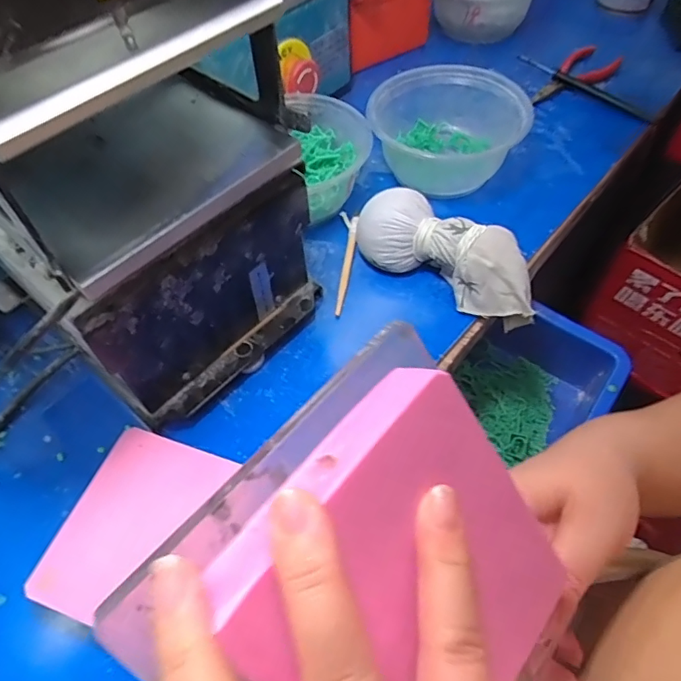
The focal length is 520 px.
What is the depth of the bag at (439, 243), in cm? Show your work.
Edge pixels: (357, 218), (531, 294)
Real size ≈ 14.4 cm
Size in the image = √((531 - 357)² + (294 - 218)²) = 190 px
Depth = focal length · real size / size in the image = 520 · 14.4 / 190 = 39.4 cm
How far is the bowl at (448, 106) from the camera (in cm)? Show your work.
Edge pixels: (366, 116), (534, 116)
Real size ≈ 15.0 cm
Size in the image = 534 - 366 = 168 px
Depth = focal length · real size / size in the image = 520 · 15.0 / 168 = 46.4 cm
